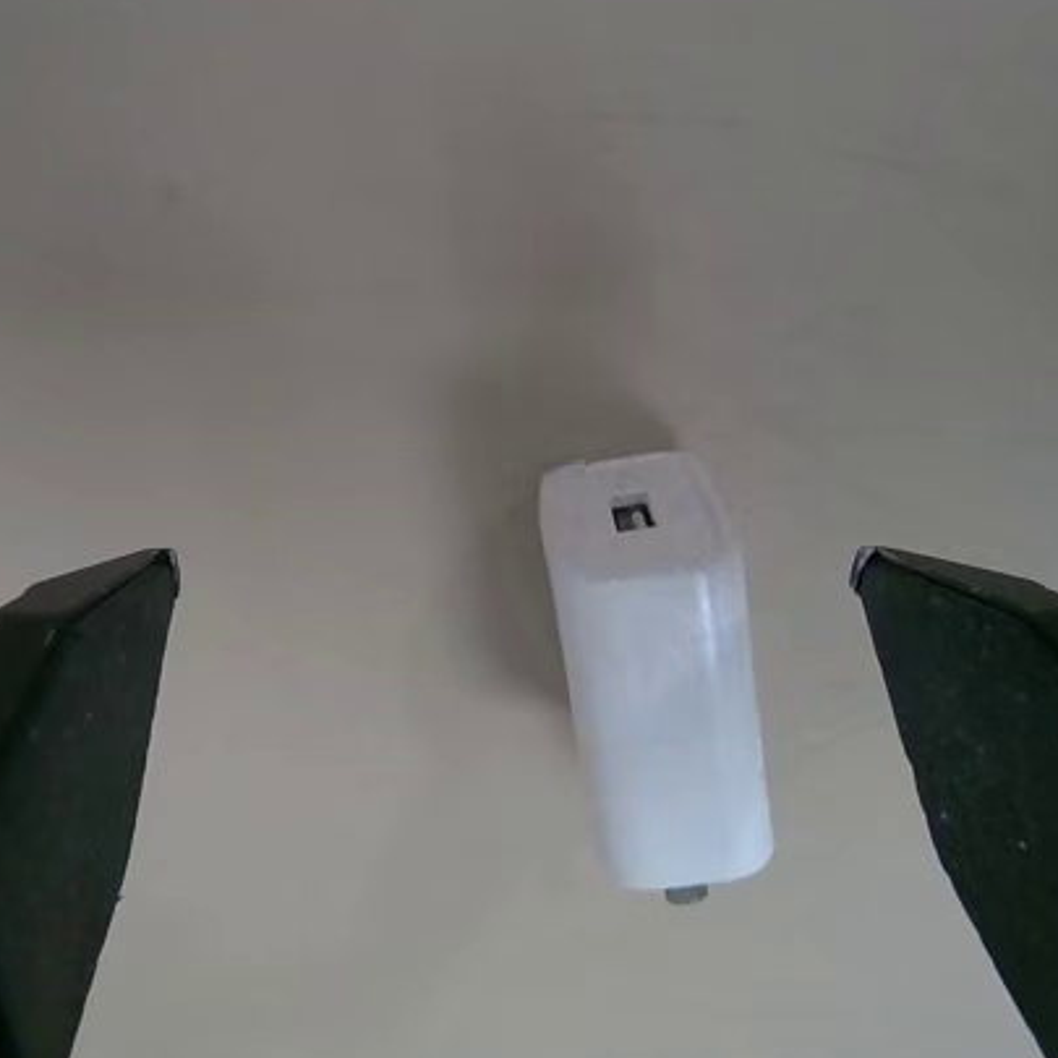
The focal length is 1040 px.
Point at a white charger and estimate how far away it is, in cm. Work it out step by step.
Position in the image: (641, 544)
Endpoints: (569, 693), (750, 662)
Size in the image = √((750 − 569)² + (693 − 662)²) = 184 px
Real size ≈ 2.2 cm
Distance = focal length × real size / size in the image = 1040 × 2.2 / 184 = 12.4 cm
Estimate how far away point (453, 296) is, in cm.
13.3
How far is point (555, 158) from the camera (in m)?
0.125
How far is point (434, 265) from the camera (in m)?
0.132
